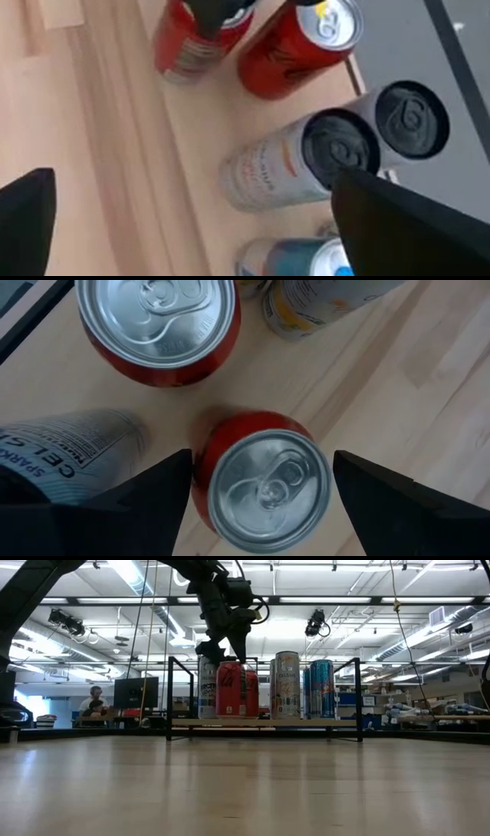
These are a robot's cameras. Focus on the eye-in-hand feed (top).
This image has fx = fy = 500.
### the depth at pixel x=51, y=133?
45.4 centimetres.

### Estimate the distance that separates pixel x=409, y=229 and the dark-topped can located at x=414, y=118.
28.5 centimetres.

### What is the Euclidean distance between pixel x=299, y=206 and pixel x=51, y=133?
24.5 centimetres.

